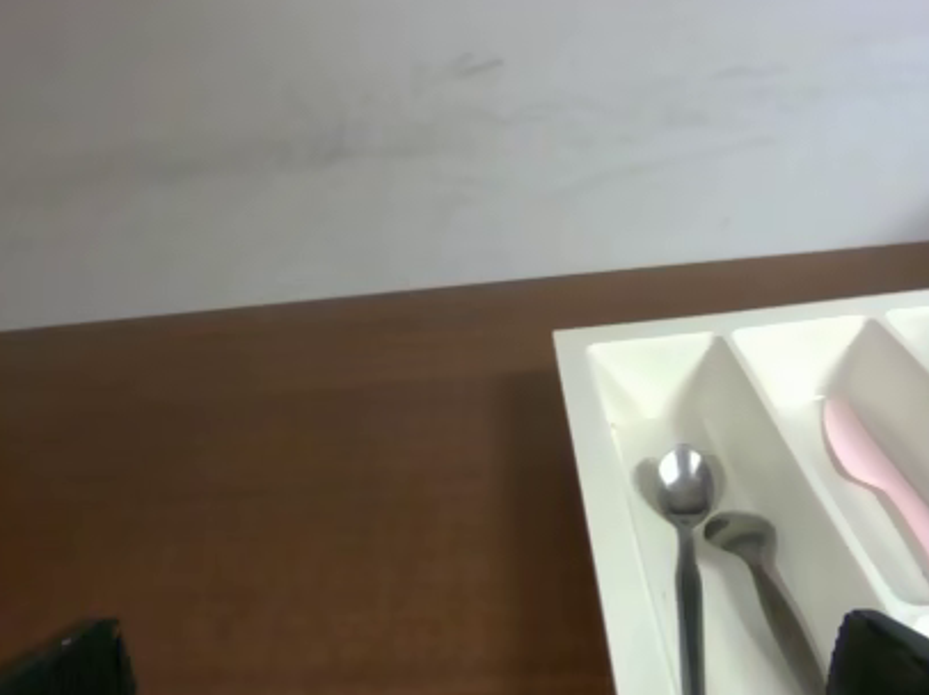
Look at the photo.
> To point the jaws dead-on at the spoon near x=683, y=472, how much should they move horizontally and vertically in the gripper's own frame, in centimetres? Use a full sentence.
The alignment correction needed for the spoon near x=683, y=472 in the end effector's frame is 9.5 centimetres to the right and 11.9 centimetres down.
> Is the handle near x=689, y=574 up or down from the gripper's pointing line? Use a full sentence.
For pointing at the handle near x=689, y=574, the required vertical shift in the gripper's own frame is down.
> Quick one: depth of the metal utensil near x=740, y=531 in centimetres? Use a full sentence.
The scene depth at the metal utensil near x=740, y=531 is 33.8 centimetres.
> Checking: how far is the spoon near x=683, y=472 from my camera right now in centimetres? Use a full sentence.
The scene depth at the spoon near x=683, y=472 is 35.8 centimetres.
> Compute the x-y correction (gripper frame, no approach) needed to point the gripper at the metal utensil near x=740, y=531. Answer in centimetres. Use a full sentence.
The in-plane displacement from the gripper axis to the metal utensil near x=740, y=531 amounts to 11.6 centimetres to the right and 13.3 centimetres down.
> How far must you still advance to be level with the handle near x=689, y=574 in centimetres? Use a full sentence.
The along-axis distance from the fingertips to the handle near x=689, y=574 works out to 18.7 centimetres.
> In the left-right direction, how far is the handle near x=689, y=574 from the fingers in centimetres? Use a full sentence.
For the fingers to line up with the handle near x=689, y=574, the hand should shift 9.0 centimetres to the right.
